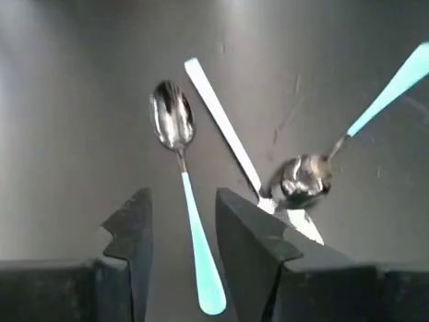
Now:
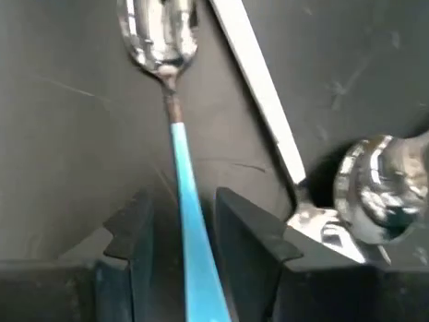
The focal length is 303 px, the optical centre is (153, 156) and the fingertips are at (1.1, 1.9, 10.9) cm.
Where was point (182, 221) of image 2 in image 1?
[192, 234]
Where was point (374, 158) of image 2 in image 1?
[295, 167]
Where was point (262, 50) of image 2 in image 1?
[232, 122]
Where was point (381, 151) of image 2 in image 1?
[298, 163]
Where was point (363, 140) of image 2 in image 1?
[292, 159]
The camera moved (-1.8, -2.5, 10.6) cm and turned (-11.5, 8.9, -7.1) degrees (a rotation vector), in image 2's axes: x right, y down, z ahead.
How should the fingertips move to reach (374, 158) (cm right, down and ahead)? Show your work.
Same point in image 1: (295, 167)
Lens distortion: small
Without the rotation = (295, 167) rotated by (11.5, -8.9, 7.1) degrees = (243, 121)
Disparity in x = 243 - 374 = -131 px
Pixels from centre = 243 - 153 = 90 px
Depth = (focal length * move right - pixels from centre * move ahead) / disparity = (303 * (-1.8) - 90 * 10.6) / (-131) = (-545.4 - 954) / (-131) = -1499.4 / (-131) = 11.4 cm
Right of the camera = (x - centre x) * depth / focal length = (374 - 153) * 11.4 / 303 = 8.3 cm
Down from the camera = (y - centre y) * depth / focal length = (158 - 156) * 11.4 / 303 = 0.1 cm
Offset = (right, down, depth) - fingertips = (8.3, 0.1, 11.4) - (1.1, 1.9, 10.9) = (7.2, -1.8, 0.5) cm
Would the fingertips close on that exact spot? no
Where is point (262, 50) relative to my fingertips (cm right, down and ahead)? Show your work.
Same point in image 1: (232, 122)
Lens distortion: small
Without the rotation = (232, 122) rotated by (11.5, -8.9, 7.1) degrees = (193, 68)
Disparity in x = 193 - 262 = -69 px
Pixels from centre = 193 - 153 = 40 px
Depth = (focal length * move right - pixels from centre * move ahead) / disparity = (303 * (-1.8) - 40 * 10.6) / (-69) = (-545.4 - 424) / (-69) = -969.4 / (-69) = 14.0 cm
Right of the camera = (x - centre x) * depth / focal length = (262 - 153) * 14.0 / 303 = 5.0 cm
Down from the camera = (y - centre y) * depth / focal length = (50 - 156) * 14.0 / 303 = -4.9 cm
Offset = (right, down, depth) - fingertips = (5.0, -4.9, 14.0) - (1.1, 1.9, 10.9) = (3.9, -6.8, 3.1) cm
Would the fingertips close on that exact spot? no
